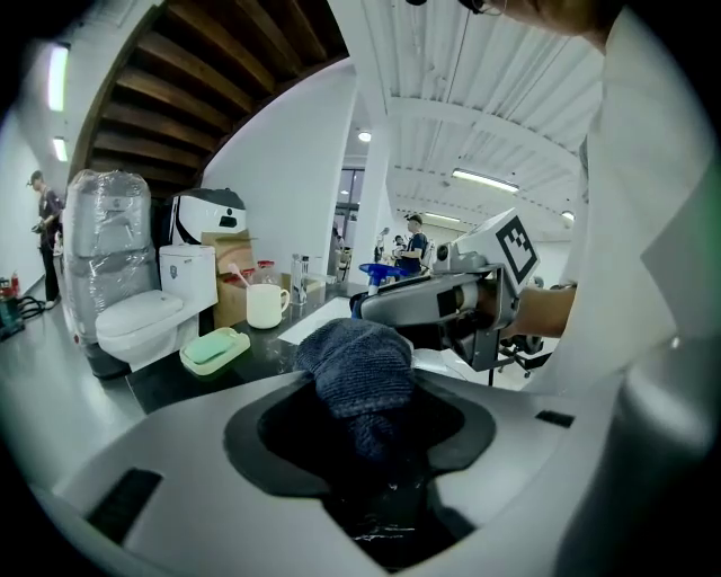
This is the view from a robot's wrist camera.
Q: Hey, which is nearer the camera, pixel (273,246) or pixel (430,227)?
A: pixel (273,246)
Q: Which is the closer of the two, pixel (225,201) or pixel (507,296)?
A: pixel (507,296)
Q: In this picture, how far from the camera is pixel (238,325), in mm? No need to be exact.
A: 361 millimeters
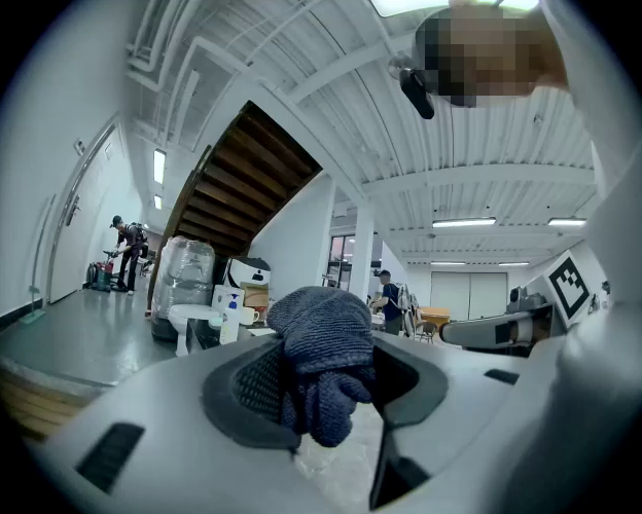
Q: Hey, which is nearer the camera, the cloth near (321,349) or pixel (320,249)?
A: the cloth near (321,349)
Q: Which is the closer of the two, pixel (458,234) or pixel (311,276)?
A: pixel (311,276)
Q: In this picture, how far from the camera is pixel (325,121), in mm? No need to be exact.
A: 1406 millimeters
